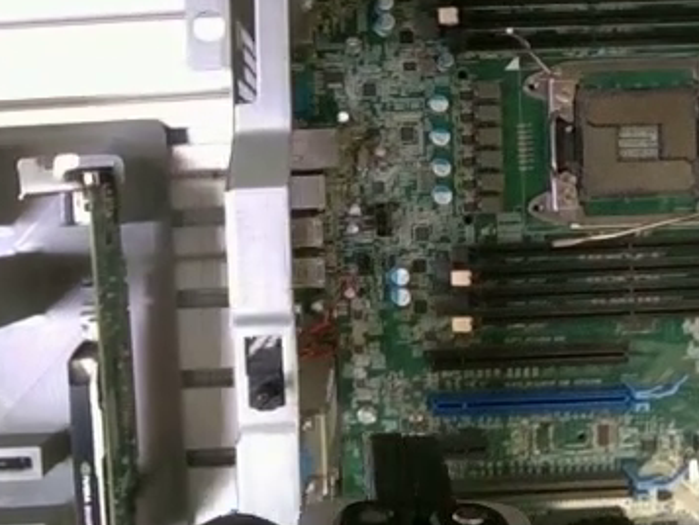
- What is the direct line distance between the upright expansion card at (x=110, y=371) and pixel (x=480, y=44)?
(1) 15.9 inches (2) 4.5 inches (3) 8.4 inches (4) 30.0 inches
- 3
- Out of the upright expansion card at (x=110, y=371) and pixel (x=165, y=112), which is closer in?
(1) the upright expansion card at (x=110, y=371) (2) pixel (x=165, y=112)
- 1
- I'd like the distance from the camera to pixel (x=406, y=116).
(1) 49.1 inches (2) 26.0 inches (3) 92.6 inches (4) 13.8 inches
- 4
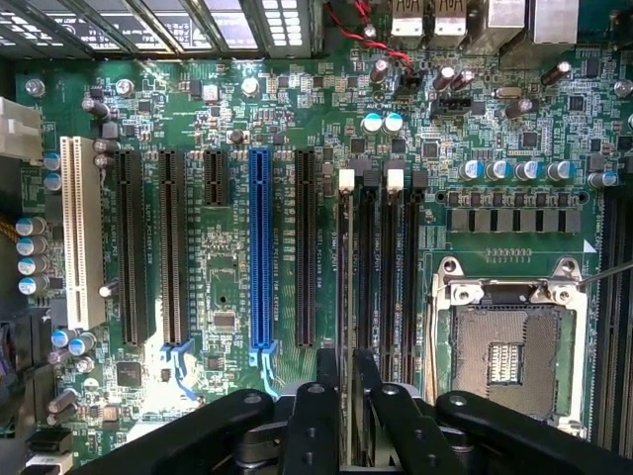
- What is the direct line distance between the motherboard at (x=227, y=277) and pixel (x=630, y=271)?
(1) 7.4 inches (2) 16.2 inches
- 1
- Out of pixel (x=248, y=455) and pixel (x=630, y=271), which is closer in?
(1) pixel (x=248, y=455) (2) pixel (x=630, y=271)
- 1
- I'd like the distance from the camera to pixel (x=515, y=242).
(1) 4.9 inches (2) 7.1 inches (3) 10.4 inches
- 2
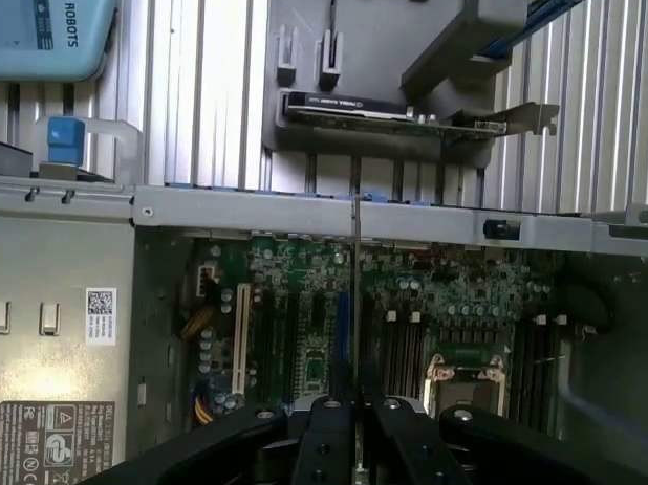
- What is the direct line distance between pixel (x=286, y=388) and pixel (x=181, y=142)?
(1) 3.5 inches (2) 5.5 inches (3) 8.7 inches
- 3
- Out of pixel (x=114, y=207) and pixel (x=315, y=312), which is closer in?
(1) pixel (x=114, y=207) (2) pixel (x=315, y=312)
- 1
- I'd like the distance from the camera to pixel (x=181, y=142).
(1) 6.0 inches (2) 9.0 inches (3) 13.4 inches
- 3
